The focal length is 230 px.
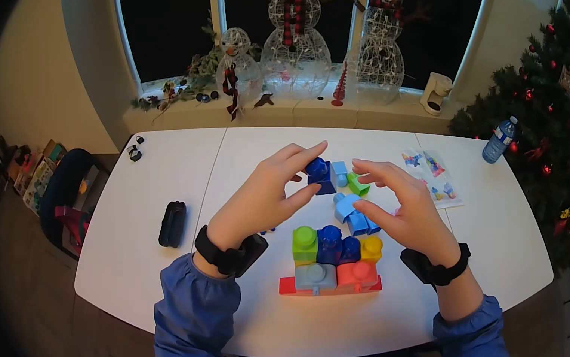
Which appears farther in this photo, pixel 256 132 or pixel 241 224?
pixel 256 132

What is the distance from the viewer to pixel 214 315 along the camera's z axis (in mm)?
241

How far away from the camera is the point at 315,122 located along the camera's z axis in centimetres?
132.7

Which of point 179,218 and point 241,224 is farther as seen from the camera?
point 179,218

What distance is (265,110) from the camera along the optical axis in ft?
4.390

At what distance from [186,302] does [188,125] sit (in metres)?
1.218

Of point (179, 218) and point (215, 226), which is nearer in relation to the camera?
point (215, 226)

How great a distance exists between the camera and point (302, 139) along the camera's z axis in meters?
0.644

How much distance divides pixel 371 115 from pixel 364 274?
119.3cm

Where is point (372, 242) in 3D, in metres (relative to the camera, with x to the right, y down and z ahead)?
(0.117, 0.089, 0.290)

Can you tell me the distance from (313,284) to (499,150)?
72.1cm

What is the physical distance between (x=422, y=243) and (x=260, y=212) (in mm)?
190

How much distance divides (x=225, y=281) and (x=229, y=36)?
1156mm

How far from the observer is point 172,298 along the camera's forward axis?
0.793ft

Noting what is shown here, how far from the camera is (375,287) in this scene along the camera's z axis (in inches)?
14.36

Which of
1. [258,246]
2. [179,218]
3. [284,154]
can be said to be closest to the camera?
[284,154]

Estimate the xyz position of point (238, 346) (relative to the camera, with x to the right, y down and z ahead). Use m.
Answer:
(-0.106, 0.324, 0.357)

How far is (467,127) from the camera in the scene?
34.80 inches

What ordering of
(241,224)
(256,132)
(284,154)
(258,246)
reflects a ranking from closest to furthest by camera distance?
(241,224) < (284,154) < (258,246) < (256,132)

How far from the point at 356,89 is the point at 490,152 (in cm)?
90.2

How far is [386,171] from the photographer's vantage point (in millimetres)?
239

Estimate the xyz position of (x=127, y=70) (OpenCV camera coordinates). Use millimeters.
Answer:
(-1145, -709, 1200)

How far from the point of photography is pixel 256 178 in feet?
0.868
